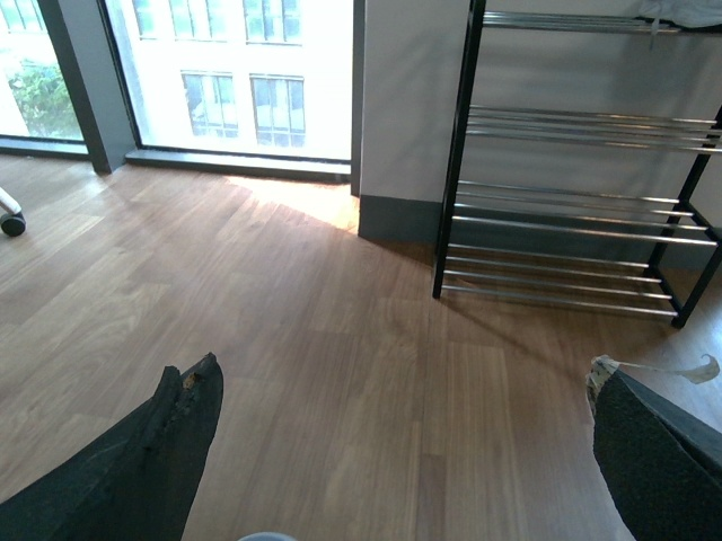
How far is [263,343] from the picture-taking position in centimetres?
84.9

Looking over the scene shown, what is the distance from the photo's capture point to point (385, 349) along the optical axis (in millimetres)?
841

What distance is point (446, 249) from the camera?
0.967 meters

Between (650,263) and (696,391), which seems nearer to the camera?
(696,391)

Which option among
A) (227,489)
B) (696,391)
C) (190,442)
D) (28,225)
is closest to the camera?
(190,442)

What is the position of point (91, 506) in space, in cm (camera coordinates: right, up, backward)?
(-3.7, -3.1, -6.1)

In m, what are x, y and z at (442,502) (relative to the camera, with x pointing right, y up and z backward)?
(0.110, -0.303, -0.602)

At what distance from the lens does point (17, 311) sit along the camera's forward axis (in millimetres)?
920

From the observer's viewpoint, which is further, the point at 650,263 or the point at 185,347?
the point at 650,263

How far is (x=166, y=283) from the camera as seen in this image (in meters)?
1.014

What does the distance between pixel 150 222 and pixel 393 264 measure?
0.708 m

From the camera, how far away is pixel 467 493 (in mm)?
613

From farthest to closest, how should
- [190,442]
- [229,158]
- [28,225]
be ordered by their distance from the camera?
[229,158]
[28,225]
[190,442]

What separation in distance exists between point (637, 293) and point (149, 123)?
1747mm

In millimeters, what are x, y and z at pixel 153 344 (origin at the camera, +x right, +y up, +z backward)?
(-389, -126, -843)

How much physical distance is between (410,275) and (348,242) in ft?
0.708

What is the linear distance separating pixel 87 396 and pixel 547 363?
79.8 centimetres

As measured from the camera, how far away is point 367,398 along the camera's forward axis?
2.442 ft

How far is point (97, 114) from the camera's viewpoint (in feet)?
4.994

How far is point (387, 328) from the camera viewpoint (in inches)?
35.04

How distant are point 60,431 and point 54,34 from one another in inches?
51.55

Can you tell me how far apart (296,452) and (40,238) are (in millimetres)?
986
